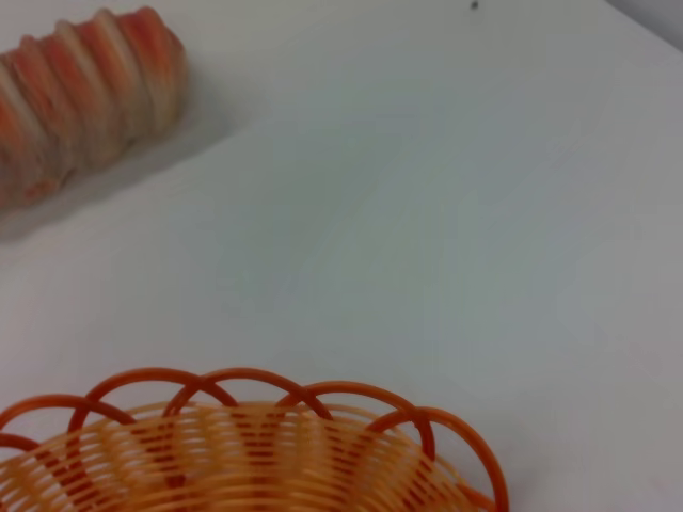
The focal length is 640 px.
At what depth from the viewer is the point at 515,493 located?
217 mm

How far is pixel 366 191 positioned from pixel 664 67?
0.544 ft

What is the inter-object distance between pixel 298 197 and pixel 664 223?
154 millimetres

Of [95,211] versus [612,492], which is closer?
[612,492]

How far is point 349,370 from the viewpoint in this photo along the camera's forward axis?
0.238m

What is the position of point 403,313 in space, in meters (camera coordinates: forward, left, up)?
(0.251, -0.021, -0.022)

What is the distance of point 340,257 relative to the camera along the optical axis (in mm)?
263

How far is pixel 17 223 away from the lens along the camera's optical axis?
26.8 centimetres

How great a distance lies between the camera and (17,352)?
239 millimetres

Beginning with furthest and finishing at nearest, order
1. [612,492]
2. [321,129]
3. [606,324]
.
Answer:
[321,129]
[606,324]
[612,492]

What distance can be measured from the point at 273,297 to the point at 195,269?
3.4 centimetres

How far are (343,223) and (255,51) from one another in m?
0.110

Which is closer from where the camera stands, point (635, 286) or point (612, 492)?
point (612, 492)

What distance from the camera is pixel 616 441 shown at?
0.226 m

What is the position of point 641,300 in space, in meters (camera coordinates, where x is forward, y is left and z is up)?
(0.255, -0.114, -0.017)

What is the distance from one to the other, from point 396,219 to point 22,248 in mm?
152

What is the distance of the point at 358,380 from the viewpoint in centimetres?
23.6

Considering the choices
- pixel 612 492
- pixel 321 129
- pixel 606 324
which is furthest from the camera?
pixel 321 129

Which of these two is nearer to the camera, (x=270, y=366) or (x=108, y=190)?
(x=270, y=366)

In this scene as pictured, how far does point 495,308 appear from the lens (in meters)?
0.252

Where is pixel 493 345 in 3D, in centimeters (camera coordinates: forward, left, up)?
(24.5, -5.5, -3.3)

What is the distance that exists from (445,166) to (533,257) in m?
0.057

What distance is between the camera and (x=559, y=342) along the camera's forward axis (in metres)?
0.245
